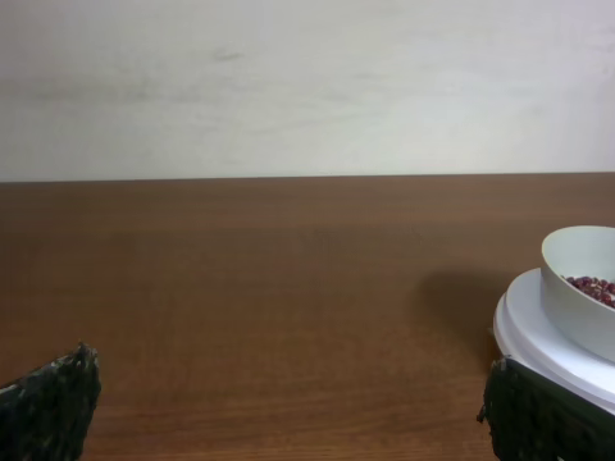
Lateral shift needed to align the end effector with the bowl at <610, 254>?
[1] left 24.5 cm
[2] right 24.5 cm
2
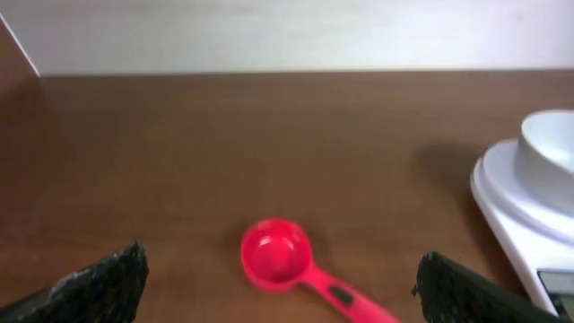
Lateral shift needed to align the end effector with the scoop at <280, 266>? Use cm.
Left 0.6 cm
